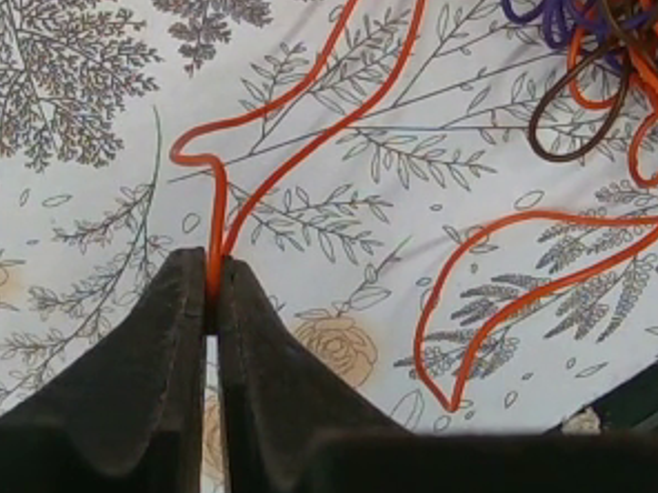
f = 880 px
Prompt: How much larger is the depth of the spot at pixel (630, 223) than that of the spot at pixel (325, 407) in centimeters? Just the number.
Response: 15.5

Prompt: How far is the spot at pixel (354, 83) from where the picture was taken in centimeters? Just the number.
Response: 22.5

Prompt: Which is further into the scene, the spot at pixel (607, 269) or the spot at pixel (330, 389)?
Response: spot at pixel (607, 269)

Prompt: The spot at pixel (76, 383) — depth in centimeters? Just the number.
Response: 9.0

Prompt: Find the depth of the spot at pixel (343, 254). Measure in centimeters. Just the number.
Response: 24.7

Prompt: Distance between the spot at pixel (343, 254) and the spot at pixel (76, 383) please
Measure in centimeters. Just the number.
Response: 16.1

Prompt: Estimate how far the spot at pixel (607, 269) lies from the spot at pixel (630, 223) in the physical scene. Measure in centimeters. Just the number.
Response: 1.5

